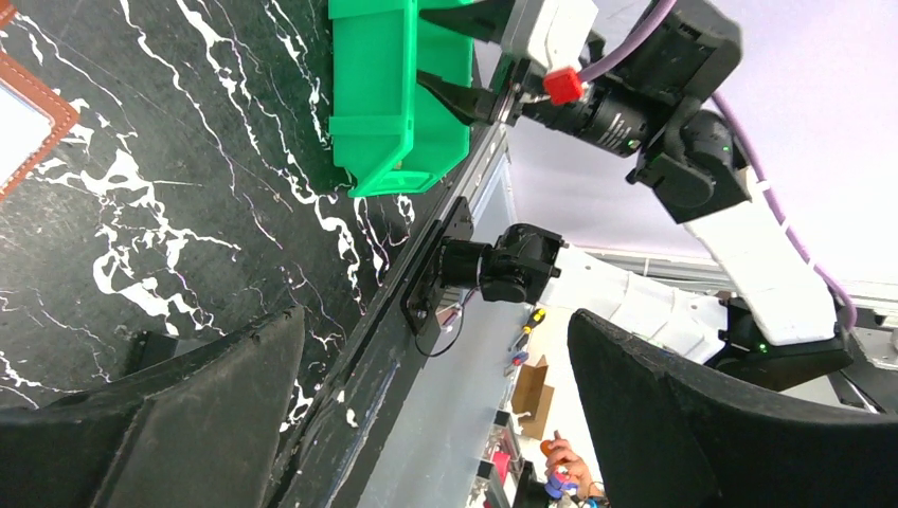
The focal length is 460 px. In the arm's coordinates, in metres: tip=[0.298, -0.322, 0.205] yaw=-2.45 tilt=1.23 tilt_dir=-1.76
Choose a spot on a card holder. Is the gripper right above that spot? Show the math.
Card holder: at (38, 116)
Spot straight below the gripper: (90, 256)
Offset right in the picture: about -0.018 m
Offset up in the picture: about 0.066 m
Picture right, in the arm's axes = (cos(yaw), sin(yaw)) = (cos(-2.45), sin(-2.45)) = (-0.770, -0.638)
Picture up, in the arm's axes = (-sin(yaw), cos(yaw)) = (0.638, -0.770)
Move = offset right * picture right + offset up * picture up = -0.018 * (-0.770, -0.638) + 0.066 * (0.638, -0.770) = (0.056, -0.039) m
New position = tip + move = (0.298, -0.322) + (0.056, -0.039) = (0.354, -0.361) m
Length of the move = sqrt(0.056^2 + (-0.039)^2) = 0.068 m
Lined up (within 0.02 m)? 0.068 >= 0.02, so no
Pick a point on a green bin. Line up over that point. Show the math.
Green bin: at (400, 138)
Spot straight below the gripper: (90, 256)
Offset right in the picture: about 0.188 m
Offset up in the picture: about 0.060 m
Picture right, in the arm's axes = (cos(yaw), sin(yaw)) = (cos(-2.45), sin(-2.45)) = (-0.770, -0.638)
Picture up, in the arm's axes = (-sin(yaw), cos(yaw)) = (0.638, -0.770)
Move = offset right * picture right + offset up * picture up = 0.188 * (-0.770, -0.638) + 0.060 * (0.638, -0.770) = (-0.106, -0.166) m
New position = tip + move = (0.298, -0.322) + (-0.106, -0.166) = (0.192, -0.488) m
Length of the move = sqrt((-0.106)^2 + (-0.166)^2) = 0.197 m
Already lined up (within 0.02 m)? 0.197 >= 0.02, so no
